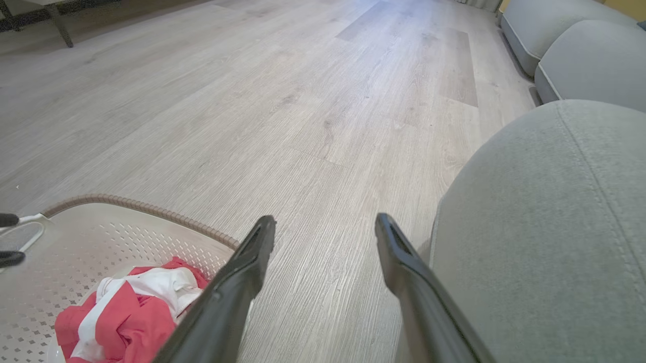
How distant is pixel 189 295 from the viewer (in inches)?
13.35

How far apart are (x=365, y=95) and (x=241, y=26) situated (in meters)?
0.777

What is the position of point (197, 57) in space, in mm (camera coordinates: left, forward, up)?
(477, 947, 474)

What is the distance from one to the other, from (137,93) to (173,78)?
0.130 m

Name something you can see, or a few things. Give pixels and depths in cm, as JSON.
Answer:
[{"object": "seat", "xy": [550, 212], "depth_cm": 18.9}, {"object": "dark furniture leg", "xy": [61, 27], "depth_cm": 82.7}, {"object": "clothing", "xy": [126, 313], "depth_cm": 28.1}]

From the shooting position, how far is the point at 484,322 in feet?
0.649

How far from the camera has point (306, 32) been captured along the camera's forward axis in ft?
4.229

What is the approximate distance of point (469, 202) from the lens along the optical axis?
319 mm

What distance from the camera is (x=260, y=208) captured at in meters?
0.528

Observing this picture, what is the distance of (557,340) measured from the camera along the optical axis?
0.139 meters

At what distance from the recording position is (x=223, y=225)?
490 millimetres

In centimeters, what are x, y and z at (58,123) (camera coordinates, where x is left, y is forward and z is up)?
(68.4, 62.0, 15.1)

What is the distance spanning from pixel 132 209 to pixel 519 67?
1.894m

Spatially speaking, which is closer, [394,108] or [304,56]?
[394,108]

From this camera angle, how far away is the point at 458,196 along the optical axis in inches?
14.40

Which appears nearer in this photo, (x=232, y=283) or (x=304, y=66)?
(x=232, y=283)

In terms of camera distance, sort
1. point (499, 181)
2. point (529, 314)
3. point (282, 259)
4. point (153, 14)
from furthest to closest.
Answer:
point (153, 14), point (282, 259), point (499, 181), point (529, 314)

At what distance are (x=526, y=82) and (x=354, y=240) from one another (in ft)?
4.506
